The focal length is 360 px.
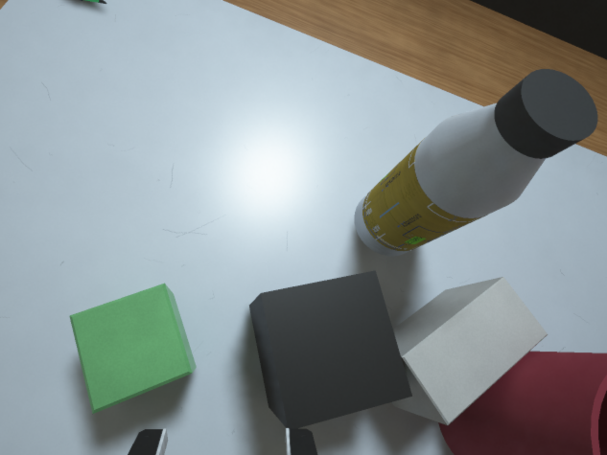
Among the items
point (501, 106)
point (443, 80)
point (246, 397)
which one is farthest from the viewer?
point (443, 80)

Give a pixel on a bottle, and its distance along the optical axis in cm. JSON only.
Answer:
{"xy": [475, 163], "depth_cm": 15.5}

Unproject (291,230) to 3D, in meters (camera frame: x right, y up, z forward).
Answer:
(-0.009, -0.002, 0.243)

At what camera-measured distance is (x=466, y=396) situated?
0.592ft

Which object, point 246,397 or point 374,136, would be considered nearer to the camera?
point 246,397

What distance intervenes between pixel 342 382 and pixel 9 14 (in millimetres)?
331

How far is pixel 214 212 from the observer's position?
9.20 inches

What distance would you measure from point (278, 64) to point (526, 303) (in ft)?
0.831

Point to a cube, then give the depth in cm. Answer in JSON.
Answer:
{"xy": [327, 350], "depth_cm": 16.6}

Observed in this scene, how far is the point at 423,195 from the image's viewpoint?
0.180 m

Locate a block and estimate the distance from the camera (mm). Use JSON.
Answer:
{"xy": [131, 346], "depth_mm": 159}

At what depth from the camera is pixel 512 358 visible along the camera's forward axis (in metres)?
0.192

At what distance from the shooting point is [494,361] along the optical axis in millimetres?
189

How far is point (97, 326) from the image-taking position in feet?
0.517

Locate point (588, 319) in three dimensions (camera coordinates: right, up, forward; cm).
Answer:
(20.1, -6.6, 27.6)

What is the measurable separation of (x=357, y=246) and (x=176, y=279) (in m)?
0.121

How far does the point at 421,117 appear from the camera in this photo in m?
0.299

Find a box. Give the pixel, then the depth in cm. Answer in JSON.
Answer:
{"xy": [463, 346], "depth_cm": 18.8}

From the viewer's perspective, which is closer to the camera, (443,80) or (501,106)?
(501,106)

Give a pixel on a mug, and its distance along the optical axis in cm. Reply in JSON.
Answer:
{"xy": [567, 409], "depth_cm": 15.4}

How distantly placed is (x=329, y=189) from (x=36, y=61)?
225 millimetres

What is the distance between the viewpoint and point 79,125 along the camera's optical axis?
22.9 centimetres
